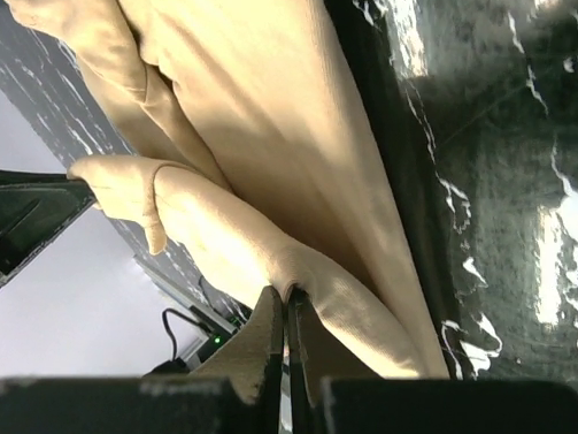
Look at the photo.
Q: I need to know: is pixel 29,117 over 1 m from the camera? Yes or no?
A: No.
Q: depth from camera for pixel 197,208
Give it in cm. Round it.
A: The camera is 20 cm from pixel 197,208.
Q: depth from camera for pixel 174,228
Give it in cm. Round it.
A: It's roughly 23 cm from the lens.
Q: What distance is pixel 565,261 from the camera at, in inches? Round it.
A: Roughly 5 in.
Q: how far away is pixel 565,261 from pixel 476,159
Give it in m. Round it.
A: I get 0.04 m.
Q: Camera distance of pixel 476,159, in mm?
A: Estimated at 125 mm.
